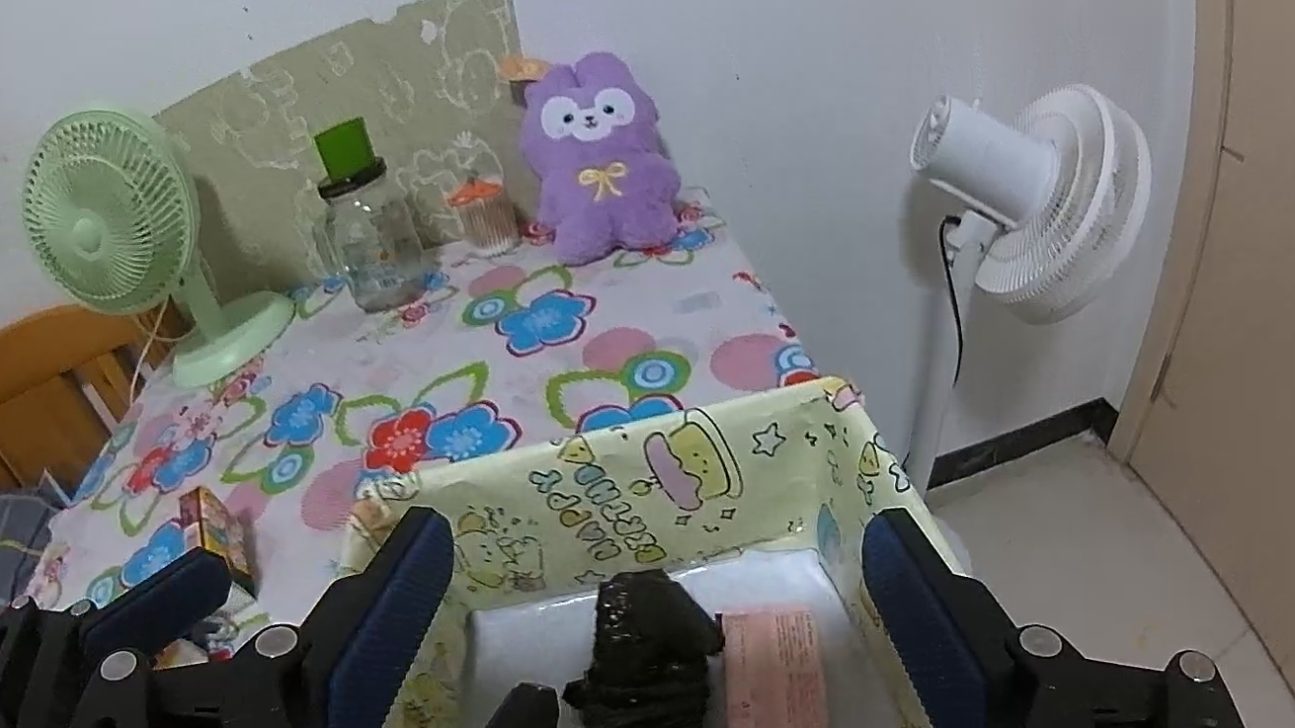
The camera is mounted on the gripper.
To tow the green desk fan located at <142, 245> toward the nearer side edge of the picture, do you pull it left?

Yes.

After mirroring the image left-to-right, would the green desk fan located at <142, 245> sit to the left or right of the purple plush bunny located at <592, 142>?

Right.

